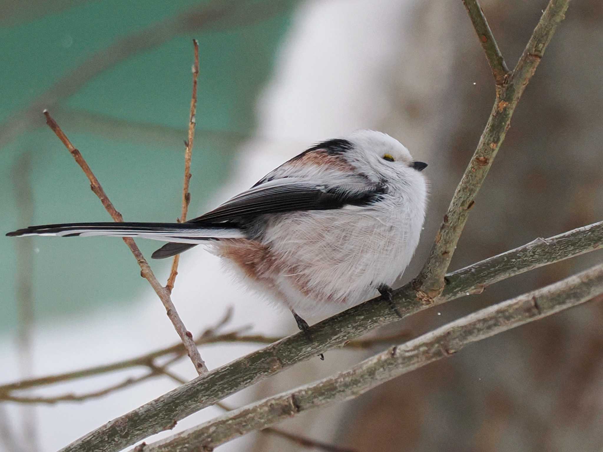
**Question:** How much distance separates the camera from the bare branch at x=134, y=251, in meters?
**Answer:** About 0.254 m.

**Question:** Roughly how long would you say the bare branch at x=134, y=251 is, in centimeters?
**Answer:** close to 9.4 cm

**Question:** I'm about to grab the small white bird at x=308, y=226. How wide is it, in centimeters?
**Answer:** I'd estimate 5.6 cm.

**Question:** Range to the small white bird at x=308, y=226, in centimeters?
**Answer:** 24.8 cm or so.

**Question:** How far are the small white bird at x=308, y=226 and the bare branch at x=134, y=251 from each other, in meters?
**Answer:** It comes to 0.055 m.

